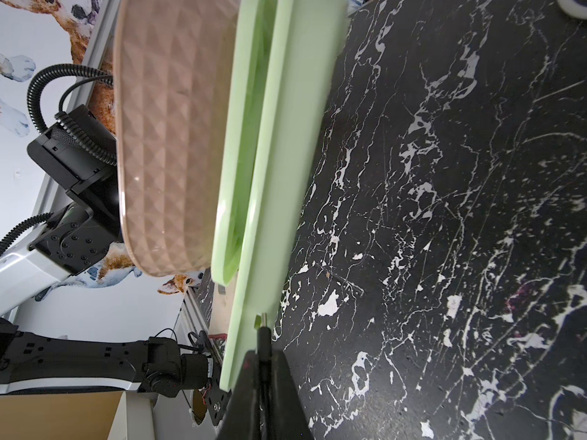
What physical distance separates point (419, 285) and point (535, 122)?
0.167 metres

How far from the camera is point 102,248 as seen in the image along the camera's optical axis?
0.253 metres

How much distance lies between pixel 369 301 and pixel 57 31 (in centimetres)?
80.0

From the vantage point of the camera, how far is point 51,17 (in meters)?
0.486

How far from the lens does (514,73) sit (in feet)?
0.866

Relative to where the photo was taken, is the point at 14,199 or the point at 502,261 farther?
the point at 14,199

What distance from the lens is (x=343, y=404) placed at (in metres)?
0.289

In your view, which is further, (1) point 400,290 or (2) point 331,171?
(2) point 331,171

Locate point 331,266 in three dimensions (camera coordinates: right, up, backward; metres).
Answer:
(0.052, -0.062, -0.360)

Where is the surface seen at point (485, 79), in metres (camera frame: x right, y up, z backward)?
(0.199, 0.137, -0.283)

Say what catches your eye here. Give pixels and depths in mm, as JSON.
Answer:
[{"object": "small plug", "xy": [262, 335], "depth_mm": 92}]

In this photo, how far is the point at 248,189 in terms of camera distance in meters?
0.084

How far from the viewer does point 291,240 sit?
9.4 cm

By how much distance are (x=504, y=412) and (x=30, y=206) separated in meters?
0.861

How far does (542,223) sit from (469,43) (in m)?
0.213

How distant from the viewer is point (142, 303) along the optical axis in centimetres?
71.5

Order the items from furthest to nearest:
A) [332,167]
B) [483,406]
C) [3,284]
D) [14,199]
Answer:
[14,199] > [332,167] > [3,284] > [483,406]

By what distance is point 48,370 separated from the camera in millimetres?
318
